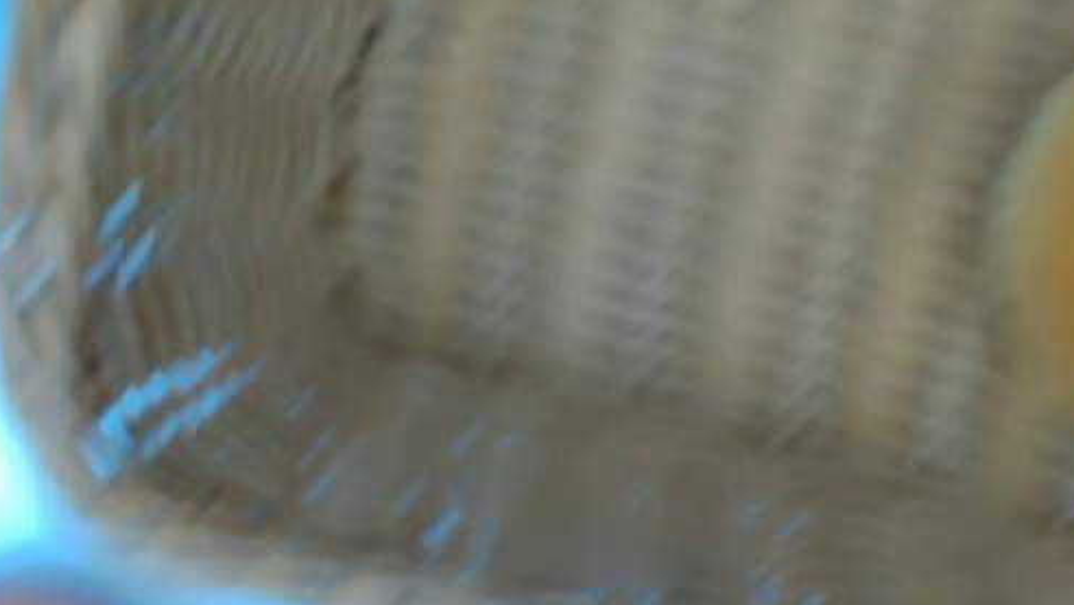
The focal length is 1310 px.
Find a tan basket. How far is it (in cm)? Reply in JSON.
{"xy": [651, 352], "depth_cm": 22.5}
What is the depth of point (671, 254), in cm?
22.2
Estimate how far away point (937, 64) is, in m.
0.214
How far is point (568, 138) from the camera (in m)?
0.220
